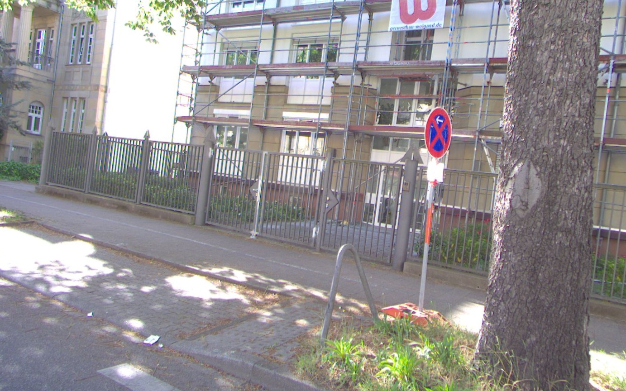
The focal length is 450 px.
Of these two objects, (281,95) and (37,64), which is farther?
(37,64)

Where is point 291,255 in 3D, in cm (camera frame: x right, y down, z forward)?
(-40, 115, 888)

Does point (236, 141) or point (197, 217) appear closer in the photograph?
point (197, 217)

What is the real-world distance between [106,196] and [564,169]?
13184 mm

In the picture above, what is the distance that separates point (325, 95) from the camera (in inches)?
660

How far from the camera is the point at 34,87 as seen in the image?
26.2 m

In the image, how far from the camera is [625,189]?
21.2 feet

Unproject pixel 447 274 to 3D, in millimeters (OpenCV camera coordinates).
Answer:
(2403, 1353, 7762)

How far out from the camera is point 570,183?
3025mm

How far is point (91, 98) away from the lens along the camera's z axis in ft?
81.3

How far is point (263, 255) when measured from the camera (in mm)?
8629

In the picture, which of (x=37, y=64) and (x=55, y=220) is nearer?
(x=55, y=220)

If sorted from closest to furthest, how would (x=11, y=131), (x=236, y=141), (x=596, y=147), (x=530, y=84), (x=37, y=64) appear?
(x=596, y=147), (x=530, y=84), (x=236, y=141), (x=11, y=131), (x=37, y=64)

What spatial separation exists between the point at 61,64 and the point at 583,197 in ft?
96.8

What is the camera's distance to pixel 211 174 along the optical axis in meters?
11.3

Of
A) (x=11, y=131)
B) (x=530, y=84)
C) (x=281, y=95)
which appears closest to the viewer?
(x=530, y=84)

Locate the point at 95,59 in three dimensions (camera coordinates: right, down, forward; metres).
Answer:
(-11.46, -6.94, 24.70)

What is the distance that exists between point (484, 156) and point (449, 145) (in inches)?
338

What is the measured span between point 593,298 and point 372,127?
11364 mm

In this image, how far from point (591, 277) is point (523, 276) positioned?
512mm

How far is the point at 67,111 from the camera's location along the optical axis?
26.0 meters

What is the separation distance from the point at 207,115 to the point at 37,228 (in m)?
10.8

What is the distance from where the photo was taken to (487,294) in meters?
7.16
